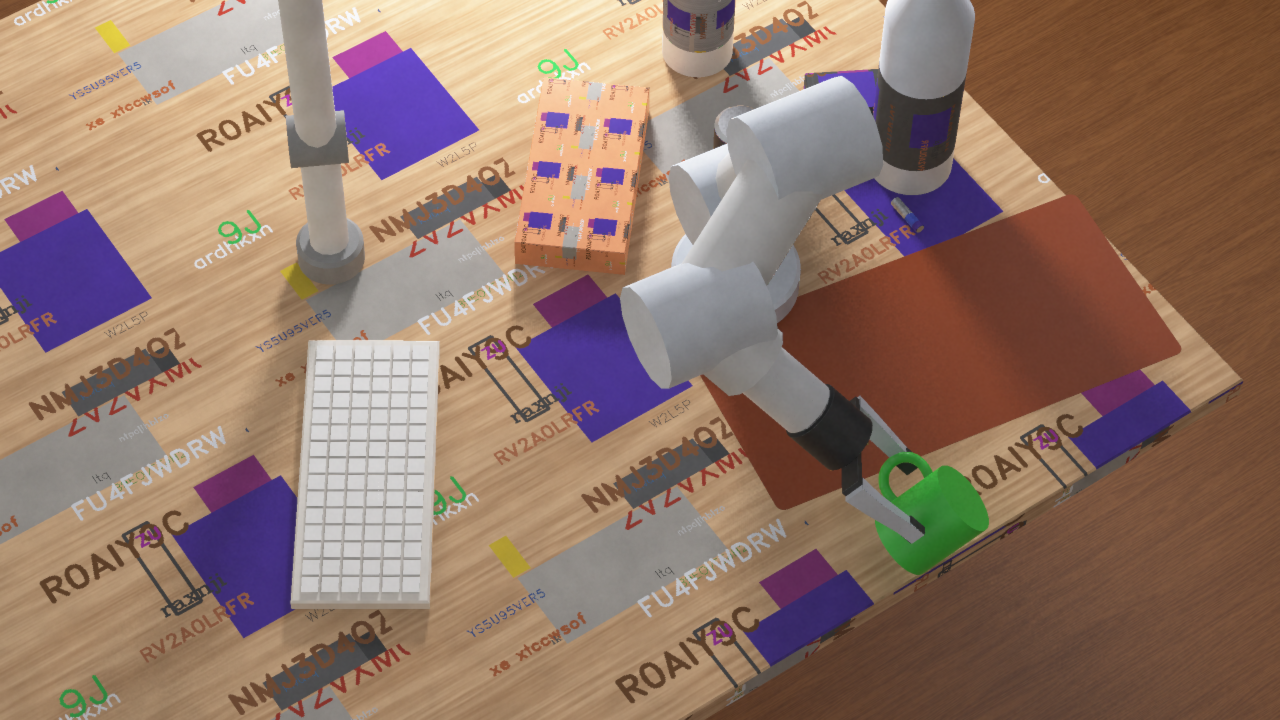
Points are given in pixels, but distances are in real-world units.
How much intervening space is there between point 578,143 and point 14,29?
0.635 metres

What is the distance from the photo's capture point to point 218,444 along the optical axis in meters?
2.938

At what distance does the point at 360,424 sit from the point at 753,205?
0.495 metres

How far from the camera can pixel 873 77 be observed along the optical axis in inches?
124.37

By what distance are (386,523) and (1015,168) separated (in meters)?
0.777

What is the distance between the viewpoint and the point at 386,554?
2.849m

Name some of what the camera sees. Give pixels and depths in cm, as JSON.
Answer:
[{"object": "mug", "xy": [936, 510], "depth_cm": 277.3}, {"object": "keyboard", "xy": [367, 476], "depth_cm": 290.2}]

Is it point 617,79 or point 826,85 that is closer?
point 826,85

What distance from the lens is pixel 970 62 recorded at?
4.313 metres

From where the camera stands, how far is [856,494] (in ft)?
8.932

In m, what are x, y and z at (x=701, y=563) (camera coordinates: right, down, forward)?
(0.059, 0.194, 2.868)

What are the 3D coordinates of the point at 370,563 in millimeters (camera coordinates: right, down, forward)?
(-254, 192, 2843)

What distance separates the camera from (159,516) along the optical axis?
289.0 centimetres

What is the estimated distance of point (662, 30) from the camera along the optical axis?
3203 millimetres

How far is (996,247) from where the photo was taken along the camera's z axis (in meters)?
3.087

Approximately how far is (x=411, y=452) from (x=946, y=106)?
2.092 ft

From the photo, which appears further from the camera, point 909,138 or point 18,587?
point 909,138

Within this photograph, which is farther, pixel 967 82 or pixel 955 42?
pixel 967 82
